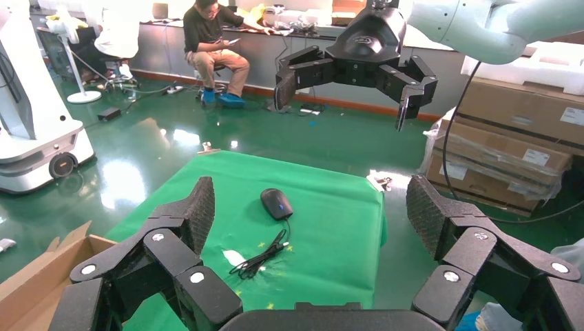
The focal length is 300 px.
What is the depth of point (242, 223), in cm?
71.8
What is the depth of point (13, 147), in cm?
192.6
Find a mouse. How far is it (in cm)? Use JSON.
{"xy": [275, 203], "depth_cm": 75.0}
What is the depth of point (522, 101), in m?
1.620
